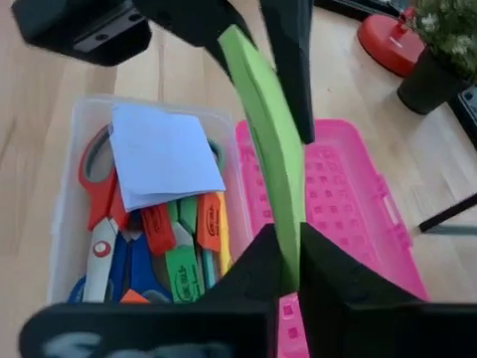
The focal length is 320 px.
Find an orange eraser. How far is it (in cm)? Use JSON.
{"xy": [208, 223], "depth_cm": 25.0}
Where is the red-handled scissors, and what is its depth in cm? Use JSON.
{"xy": [108, 218], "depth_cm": 22.7}
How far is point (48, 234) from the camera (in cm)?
22.4
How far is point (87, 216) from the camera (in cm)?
23.0
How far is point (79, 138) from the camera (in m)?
0.26
